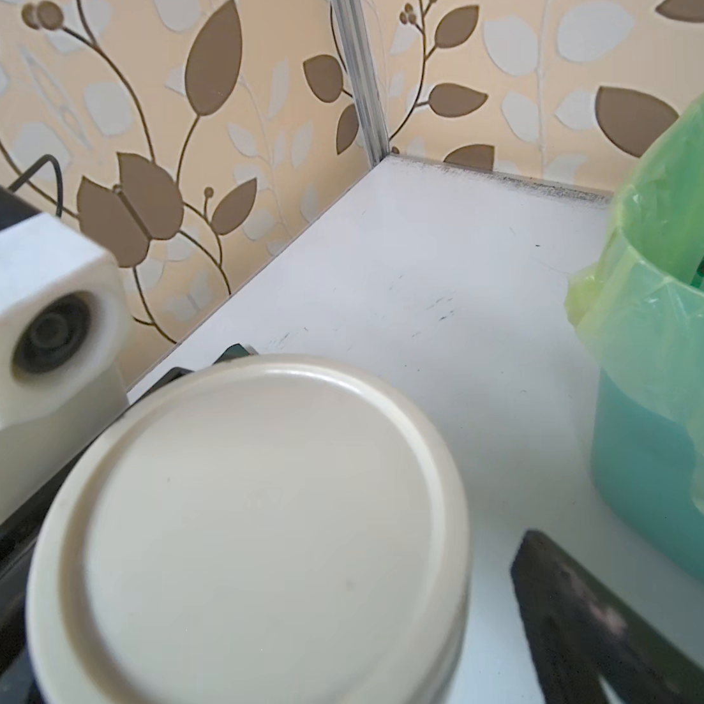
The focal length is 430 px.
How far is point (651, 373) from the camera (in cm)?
18.9
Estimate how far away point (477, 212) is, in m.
0.64
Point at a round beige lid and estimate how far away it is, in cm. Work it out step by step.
Location: (253, 548)
Opposite edges: (42, 529), (468, 529)
Size in pixels = 468 - 42 = 426 px
Physical size ~ 7.8 cm
Depth = focal length * physical size / size in pixels = 430 * 7.8 / 426 = 7.9 cm
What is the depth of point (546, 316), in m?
0.49
